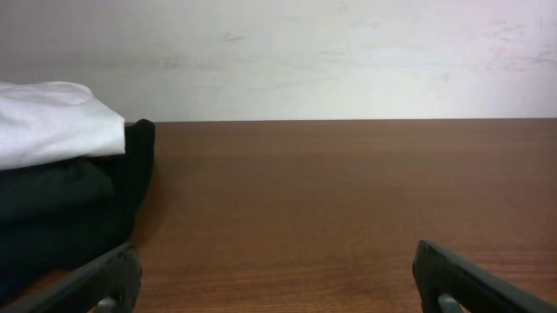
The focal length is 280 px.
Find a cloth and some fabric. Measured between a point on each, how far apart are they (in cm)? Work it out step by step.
Cloth: at (57, 240), depth ≈ 25.9 cm
Fabric: at (45, 188), depth ≈ 24.9 cm
Offset across the image ≈ 4.9 cm
Depth offset = 25.9 − 24.9 = 1.0 cm
Total distance = √(offset across the image² + depth offset²) = √(4.9² + 1.0²) = 5.0 cm
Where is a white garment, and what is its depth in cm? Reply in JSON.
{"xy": [61, 126], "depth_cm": 27.7}
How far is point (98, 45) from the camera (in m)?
0.52
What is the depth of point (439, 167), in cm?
46.8
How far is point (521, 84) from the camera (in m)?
0.62
